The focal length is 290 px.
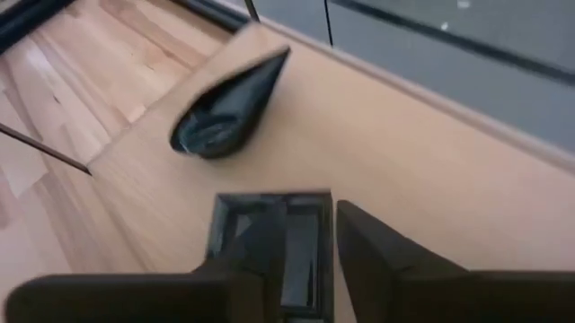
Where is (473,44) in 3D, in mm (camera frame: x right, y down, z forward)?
(824, -527, 1274)

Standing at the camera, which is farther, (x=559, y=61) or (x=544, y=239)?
(x=559, y=61)

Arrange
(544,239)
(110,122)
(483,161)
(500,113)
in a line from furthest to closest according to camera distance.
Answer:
(500,113) → (110,122) → (483,161) → (544,239)

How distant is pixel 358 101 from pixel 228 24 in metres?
0.217

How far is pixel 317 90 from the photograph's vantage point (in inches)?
8.48

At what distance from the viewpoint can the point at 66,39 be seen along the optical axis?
0.437m

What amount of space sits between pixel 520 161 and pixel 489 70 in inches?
51.73

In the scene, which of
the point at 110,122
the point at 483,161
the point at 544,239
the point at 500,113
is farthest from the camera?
the point at 500,113

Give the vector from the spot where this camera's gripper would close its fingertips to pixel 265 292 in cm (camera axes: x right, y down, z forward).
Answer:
(-1.5, 0.7, -5.1)

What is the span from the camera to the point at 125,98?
33.9cm

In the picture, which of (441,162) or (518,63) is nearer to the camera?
(441,162)

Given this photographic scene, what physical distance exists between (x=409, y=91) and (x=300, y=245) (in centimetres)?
12.9

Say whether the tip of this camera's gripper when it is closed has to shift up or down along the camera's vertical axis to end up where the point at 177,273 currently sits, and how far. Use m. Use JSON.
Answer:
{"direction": "down", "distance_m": 0.048}

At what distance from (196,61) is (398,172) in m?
0.270

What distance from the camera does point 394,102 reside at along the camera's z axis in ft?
0.638

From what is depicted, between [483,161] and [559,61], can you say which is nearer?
[483,161]

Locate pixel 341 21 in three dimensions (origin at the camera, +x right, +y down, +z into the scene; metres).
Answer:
(0.297, -0.757, 1.540)

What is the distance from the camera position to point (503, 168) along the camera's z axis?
159mm

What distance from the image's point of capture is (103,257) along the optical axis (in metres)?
0.246

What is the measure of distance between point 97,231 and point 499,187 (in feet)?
1.005

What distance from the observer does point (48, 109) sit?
365mm

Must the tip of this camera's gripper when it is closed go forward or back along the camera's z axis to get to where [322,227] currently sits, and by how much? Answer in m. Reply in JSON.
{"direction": "forward", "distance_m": 0.040}

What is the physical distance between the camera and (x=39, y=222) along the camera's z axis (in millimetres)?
281

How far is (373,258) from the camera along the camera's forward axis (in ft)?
0.236

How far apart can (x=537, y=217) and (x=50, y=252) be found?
361 mm

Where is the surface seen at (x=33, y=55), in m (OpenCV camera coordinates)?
(-0.381, -0.165, 0.438)

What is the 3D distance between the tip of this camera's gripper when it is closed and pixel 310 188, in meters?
0.072
